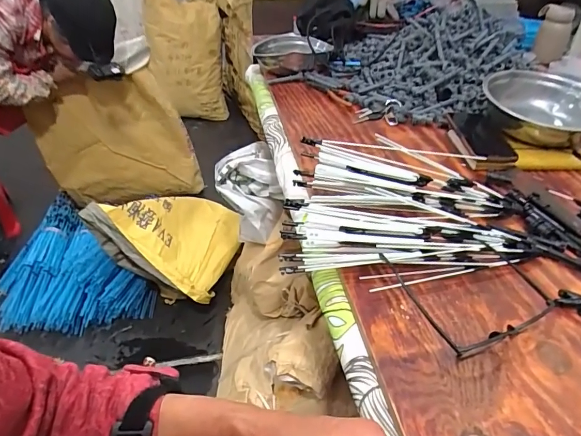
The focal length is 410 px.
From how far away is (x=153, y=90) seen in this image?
173.6 cm

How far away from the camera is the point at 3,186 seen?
6.011ft

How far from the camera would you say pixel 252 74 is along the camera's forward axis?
119.1cm

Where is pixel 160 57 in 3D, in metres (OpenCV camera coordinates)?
(-0.845, -1.043, 2.683)

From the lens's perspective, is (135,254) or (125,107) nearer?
(135,254)

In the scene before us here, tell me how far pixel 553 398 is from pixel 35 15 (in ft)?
5.584

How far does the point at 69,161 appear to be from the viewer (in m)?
1.807

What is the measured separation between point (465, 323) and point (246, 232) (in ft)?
2.493

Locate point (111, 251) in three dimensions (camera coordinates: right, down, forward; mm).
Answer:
(-562, 106, 1296)

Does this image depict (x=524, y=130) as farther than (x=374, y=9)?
No

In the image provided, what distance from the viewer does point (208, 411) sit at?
308 millimetres

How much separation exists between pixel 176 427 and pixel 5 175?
6.360 ft

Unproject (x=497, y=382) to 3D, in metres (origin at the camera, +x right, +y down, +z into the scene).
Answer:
(0.200, 0.159, 0.399)

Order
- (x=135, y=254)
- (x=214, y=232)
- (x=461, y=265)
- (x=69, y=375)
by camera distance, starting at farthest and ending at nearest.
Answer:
(x=214, y=232) > (x=135, y=254) > (x=461, y=265) > (x=69, y=375)

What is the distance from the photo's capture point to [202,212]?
155.0cm

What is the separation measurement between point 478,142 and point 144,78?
1.371m

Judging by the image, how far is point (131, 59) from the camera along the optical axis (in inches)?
64.15

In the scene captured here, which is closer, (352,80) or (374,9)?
(352,80)

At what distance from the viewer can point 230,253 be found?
1.444 metres

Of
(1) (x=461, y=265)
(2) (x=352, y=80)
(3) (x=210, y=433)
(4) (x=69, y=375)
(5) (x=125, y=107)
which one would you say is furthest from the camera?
(5) (x=125, y=107)

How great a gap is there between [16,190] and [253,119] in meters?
1.405

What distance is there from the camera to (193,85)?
8.728ft

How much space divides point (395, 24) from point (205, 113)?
1.878 m
